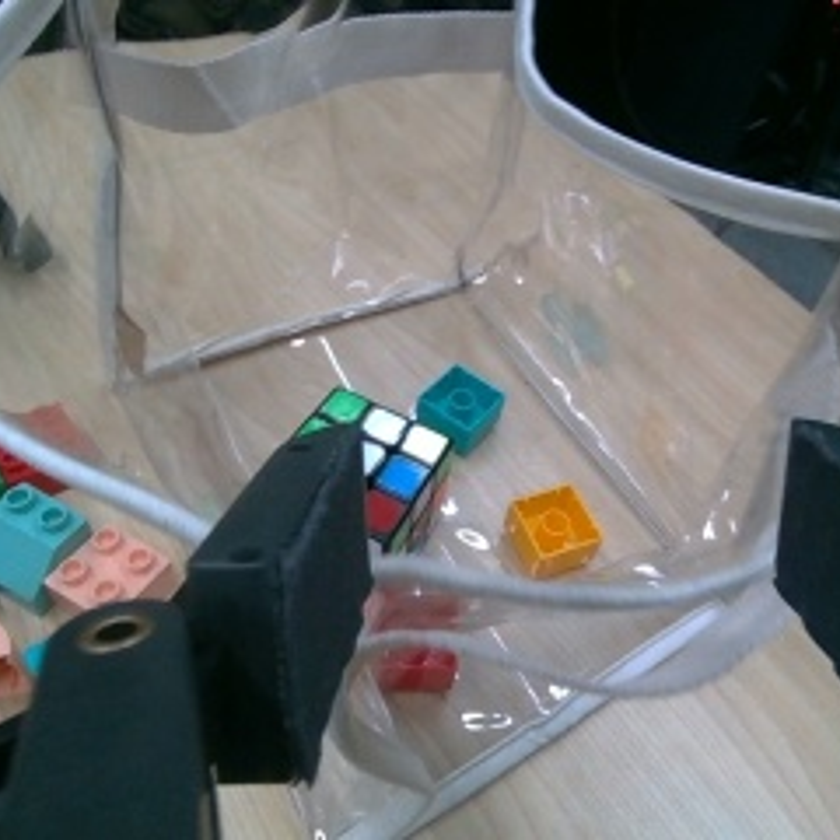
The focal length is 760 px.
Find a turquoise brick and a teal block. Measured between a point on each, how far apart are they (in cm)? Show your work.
Turquoise brick: pixel (463, 400), depth ≈ 37.4 cm
Teal block: pixel (33, 530), depth ≈ 27.9 cm
Difference across the image ≈ 16.1 cm
Depth difference = 37.4 − 27.9 = 9.5 cm
Straight-line distance = √(difference across the image² + depth difference²) = √(16.1² + 9.5²) = 18.7 cm
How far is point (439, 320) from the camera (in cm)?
43.7
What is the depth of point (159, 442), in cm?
34.7
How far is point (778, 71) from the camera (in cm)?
172.8
